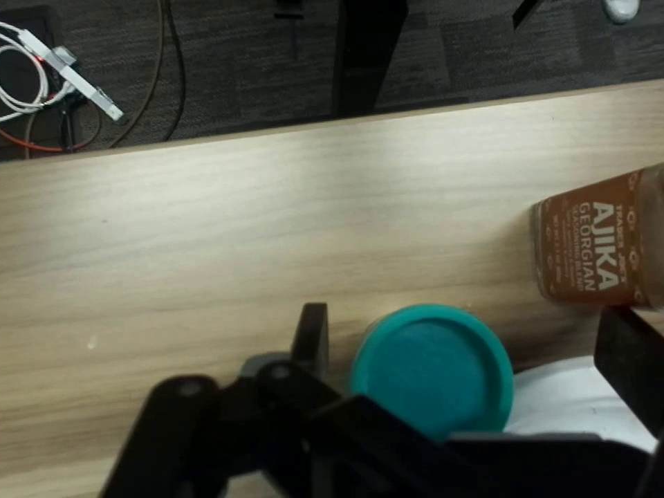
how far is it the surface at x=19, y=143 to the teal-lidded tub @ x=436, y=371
1.43 metres
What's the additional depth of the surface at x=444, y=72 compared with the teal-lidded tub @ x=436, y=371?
1.18 metres
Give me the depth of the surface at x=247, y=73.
1.33 metres
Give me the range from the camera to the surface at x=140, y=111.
1.32 metres
